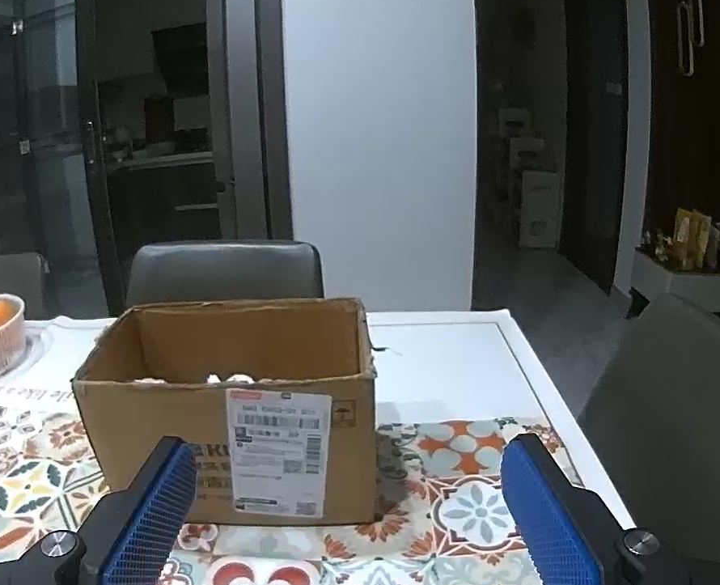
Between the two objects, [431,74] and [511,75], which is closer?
[431,74]

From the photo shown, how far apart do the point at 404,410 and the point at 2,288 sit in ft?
2.807

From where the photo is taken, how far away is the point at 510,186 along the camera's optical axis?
11.994ft

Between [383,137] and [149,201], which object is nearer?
[383,137]

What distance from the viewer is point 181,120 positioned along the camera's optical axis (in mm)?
3596

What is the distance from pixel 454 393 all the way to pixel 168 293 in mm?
536

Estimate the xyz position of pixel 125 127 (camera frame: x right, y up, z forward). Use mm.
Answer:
(-1874, 1343, 3552)

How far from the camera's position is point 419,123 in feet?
4.811

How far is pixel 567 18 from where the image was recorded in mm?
2943

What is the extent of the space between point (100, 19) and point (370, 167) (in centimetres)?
317.7

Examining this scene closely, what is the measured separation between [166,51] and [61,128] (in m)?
2.141

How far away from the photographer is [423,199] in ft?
5.098

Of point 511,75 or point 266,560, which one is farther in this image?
point 511,75

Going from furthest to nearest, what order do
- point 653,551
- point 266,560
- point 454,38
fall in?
point 454,38
point 266,560
point 653,551

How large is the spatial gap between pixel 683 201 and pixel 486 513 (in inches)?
99.55

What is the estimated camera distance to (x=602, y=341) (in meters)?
2.229

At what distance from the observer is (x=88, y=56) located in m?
1.451

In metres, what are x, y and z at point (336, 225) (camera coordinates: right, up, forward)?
(-0.073, 0.215, 1.588)

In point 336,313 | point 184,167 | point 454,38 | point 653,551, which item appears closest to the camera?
point 653,551

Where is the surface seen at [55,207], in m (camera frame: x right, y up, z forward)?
(-1.202, 0.346, 1.695)

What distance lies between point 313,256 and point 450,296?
0.927 metres

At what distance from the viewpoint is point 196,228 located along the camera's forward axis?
351.0cm

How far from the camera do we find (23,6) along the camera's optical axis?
1.385 meters
